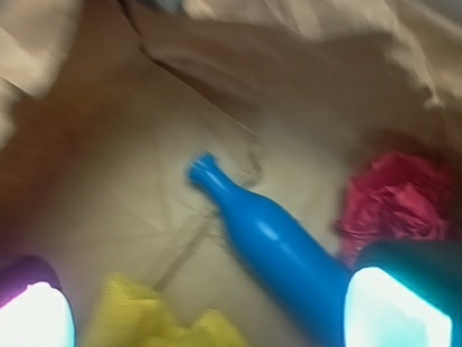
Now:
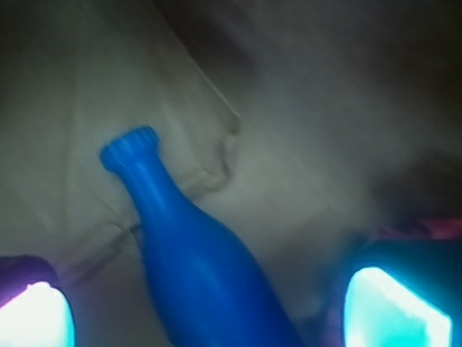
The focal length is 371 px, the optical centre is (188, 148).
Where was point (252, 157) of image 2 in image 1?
[270, 160]
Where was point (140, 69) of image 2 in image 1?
[192, 126]
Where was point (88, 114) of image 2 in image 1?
[168, 158]
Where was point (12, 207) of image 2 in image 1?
[134, 222]
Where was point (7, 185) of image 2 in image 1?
[128, 210]
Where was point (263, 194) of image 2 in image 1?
[283, 180]
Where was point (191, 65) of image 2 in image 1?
[221, 117]
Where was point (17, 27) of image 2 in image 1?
[118, 118]
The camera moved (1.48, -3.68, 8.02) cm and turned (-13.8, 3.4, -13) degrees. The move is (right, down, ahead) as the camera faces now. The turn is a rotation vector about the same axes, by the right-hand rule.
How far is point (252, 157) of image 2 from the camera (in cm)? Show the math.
In image 1: (270, 160)
Lens distortion: small
With the camera's turn undone = (270, 160) rotated by (13.8, -3.4, 13) degrees = (254, 87)
Shift in y = 87 - 157 = -70 px
Pixels from centre = 87 - 148 = -61 px
Depth = (focal length * move down - pixels from centre * move ahead) / shift = (371 * (-3.68) - (-61) * 8.02) / (-70) = (-1365.28 - (-489.22)) / (-70) = -876.06 / (-70) = 12.5 cm
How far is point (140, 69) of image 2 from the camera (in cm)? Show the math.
In image 1: (192, 126)
Lens distortion: small
With the camera's turn undone = (192, 126) rotated by (13.8, -3.4, 13) degrees = (185, 33)
Shift in x = 185 - 140 = 45 px
Pixels from centre = 185 - 188 = -3 px
Depth = (focal length * move right - pixels from centre * move ahead) / shift = (371 * 1.48 - (-3) * 8.02) / 45 = (549.08 - (-24.06)) / 45 = 573.14 / 45 = 12.7 cm
